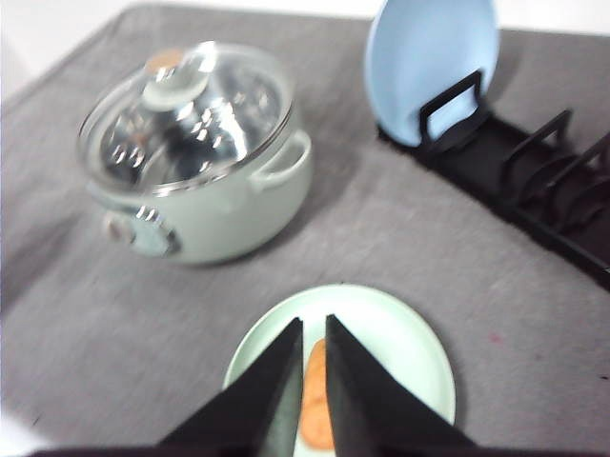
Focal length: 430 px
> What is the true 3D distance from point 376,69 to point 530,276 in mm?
274mm
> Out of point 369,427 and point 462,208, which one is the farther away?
point 462,208
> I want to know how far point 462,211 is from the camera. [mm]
495mm
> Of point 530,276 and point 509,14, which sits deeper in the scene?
point 509,14
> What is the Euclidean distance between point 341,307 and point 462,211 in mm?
185mm
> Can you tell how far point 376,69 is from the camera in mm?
483mm
